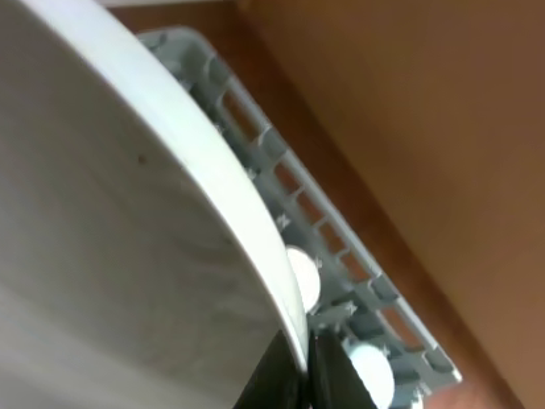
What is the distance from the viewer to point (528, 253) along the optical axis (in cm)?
51.3

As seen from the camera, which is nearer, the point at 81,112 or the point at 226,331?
the point at 81,112

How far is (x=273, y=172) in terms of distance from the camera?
18.17 inches

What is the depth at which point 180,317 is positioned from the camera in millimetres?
125

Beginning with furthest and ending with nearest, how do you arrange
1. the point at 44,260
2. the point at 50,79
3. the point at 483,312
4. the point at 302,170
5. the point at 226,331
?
the point at 483,312
the point at 302,170
the point at 44,260
the point at 226,331
the point at 50,79

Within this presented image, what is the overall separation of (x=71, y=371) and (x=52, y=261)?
0.050 metres

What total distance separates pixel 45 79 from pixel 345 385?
0.267 ft

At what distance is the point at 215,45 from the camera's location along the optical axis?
0.599 m

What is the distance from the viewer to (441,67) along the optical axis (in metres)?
0.499

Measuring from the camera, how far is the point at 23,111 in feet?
0.329

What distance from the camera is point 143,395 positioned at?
0.154 meters

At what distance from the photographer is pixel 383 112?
57.1 cm

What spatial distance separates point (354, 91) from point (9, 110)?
0.534 metres

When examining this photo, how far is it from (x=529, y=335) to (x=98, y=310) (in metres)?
0.588

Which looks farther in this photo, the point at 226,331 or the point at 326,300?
the point at 326,300

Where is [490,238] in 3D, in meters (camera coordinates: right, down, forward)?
(0.284, 0.044, 0.537)

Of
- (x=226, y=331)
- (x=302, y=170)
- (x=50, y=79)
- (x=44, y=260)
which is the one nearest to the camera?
(x=50, y=79)

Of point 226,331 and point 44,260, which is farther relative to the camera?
point 44,260

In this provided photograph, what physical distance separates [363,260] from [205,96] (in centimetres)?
24.1

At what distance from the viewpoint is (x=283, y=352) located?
78 millimetres

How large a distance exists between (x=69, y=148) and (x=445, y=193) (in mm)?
531

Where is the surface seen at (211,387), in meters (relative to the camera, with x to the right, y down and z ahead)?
(-0.018, 0.056, 0.134)

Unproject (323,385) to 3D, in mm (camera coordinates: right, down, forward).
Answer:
(8, 28, 67)
